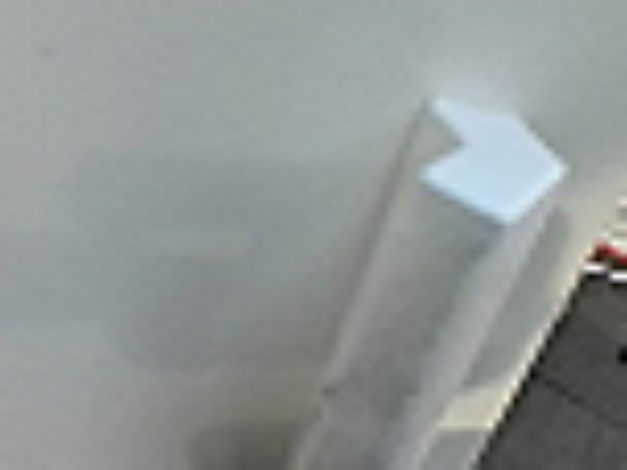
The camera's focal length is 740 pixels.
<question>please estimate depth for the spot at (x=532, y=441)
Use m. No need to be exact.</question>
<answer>1.72 m</answer>
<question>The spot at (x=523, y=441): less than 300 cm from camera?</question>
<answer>yes</answer>
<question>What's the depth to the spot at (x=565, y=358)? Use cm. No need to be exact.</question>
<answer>205 cm</answer>
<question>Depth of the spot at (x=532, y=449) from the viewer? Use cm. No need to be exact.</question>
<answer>170 cm</answer>
